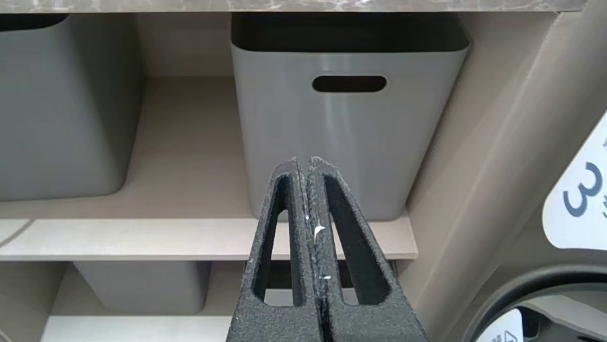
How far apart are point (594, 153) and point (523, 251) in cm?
11.7

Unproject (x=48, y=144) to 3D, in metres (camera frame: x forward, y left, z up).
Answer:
(0.575, 0.351, 0.037)

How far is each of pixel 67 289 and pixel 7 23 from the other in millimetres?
714

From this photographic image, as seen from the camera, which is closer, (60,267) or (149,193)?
(149,193)

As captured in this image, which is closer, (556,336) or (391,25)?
(556,336)

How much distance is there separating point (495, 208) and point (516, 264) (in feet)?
0.316

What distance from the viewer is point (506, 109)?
0.410 meters

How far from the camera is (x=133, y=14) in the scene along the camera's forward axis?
79.8cm

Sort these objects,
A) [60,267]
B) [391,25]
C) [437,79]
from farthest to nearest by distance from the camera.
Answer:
1. [60,267]
2. [391,25]
3. [437,79]

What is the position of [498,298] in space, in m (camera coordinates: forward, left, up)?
(0.426, -0.182, -0.121)

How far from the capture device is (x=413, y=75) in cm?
47.3

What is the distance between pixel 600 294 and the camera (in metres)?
0.304

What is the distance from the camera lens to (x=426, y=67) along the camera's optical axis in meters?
0.466

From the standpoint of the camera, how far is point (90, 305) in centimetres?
96.3

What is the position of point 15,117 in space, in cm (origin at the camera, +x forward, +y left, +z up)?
(53.3, 36.9, 6.8)

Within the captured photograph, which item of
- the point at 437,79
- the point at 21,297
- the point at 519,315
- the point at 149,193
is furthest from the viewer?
the point at 21,297

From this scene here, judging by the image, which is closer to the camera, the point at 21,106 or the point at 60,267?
the point at 21,106

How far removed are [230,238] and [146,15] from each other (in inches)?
18.62

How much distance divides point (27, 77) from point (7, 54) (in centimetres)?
3.3

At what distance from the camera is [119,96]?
0.680 metres

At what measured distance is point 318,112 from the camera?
0.500 meters

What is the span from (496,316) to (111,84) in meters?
0.579

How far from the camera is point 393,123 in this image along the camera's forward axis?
0.521 meters
